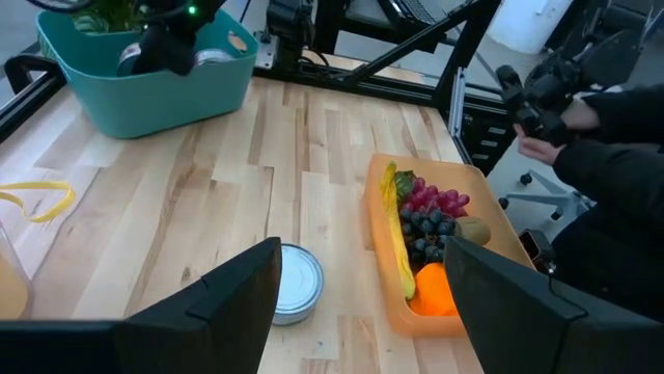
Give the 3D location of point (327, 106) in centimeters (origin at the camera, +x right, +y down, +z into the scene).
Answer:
(-1.5, -17.4, 69.8)

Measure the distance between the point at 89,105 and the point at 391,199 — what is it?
0.432m

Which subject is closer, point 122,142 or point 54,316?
point 54,316

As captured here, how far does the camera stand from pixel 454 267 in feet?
0.323

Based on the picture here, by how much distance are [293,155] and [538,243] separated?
39.3 centimetres

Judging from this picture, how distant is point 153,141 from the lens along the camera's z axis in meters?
0.510

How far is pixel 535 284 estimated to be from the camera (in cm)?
7.1

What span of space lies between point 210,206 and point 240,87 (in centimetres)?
23.3

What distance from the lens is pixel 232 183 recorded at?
0.488 meters

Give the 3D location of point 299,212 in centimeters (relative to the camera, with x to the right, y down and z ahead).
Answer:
(-5.0, 3.1, 47.8)

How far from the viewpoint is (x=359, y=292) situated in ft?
1.347

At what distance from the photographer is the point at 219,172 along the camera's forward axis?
0.497m

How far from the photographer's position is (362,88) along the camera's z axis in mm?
758

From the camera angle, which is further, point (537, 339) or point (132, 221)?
point (132, 221)

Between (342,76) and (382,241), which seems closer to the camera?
(382,241)

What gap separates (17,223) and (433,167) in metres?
0.537

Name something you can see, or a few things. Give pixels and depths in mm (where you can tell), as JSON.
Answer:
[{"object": "person", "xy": [607, 115]}, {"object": "silver can", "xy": [292, 286], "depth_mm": 358}]

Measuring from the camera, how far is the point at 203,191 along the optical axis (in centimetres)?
46.5
